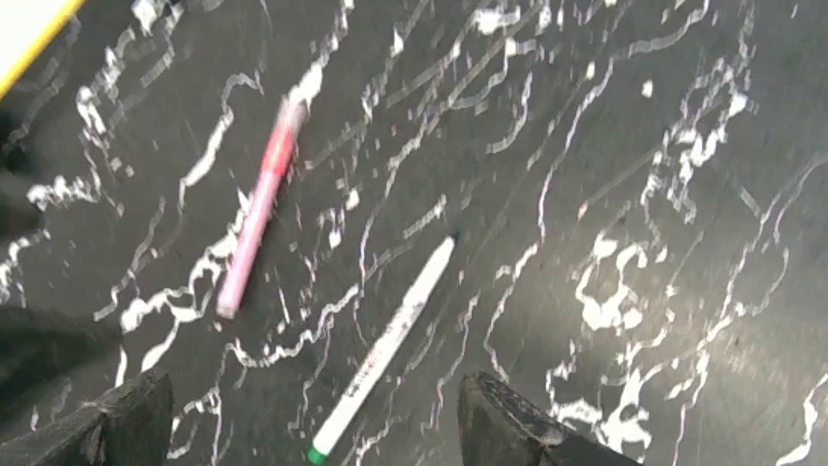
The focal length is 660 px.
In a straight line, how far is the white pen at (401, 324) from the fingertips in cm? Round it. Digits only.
21
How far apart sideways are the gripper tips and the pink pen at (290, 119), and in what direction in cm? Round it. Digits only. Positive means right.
-2
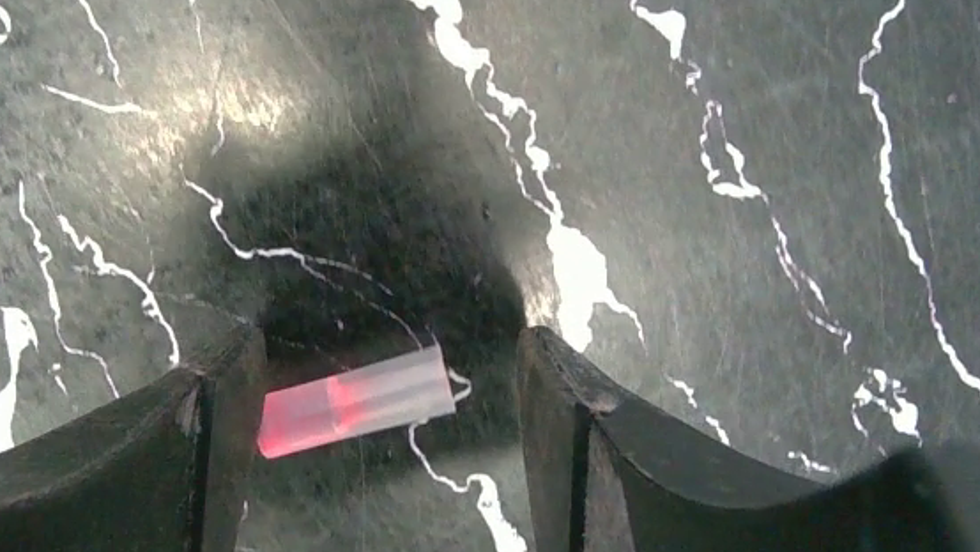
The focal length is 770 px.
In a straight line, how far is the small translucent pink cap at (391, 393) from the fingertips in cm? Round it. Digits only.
1
